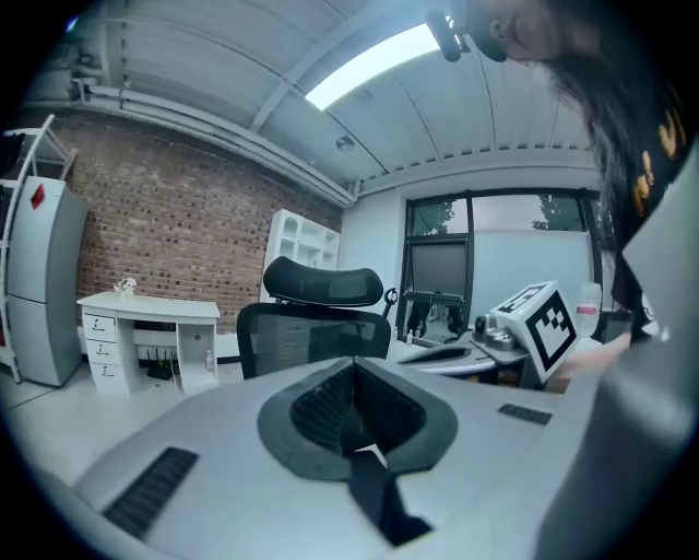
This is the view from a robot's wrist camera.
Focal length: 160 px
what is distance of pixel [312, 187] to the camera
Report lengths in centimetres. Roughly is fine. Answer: Approx. 221 centimetres.
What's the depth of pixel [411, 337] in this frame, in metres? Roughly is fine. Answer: Approx. 2.03 metres.
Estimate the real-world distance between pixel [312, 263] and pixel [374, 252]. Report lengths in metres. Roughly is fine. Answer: Approx. 0.89 metres.
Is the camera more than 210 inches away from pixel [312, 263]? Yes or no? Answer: No.
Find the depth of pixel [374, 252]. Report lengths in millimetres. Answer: Approx. 2366 millimetres.
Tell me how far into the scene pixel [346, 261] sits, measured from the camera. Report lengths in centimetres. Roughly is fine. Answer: Approx. 265 centimetres.
